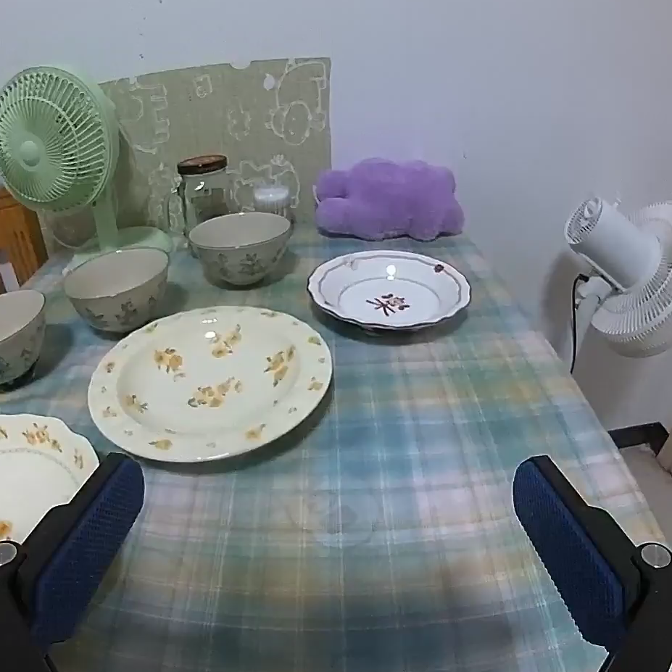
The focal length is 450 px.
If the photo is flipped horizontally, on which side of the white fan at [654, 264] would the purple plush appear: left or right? right
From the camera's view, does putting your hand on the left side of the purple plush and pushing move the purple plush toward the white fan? yes
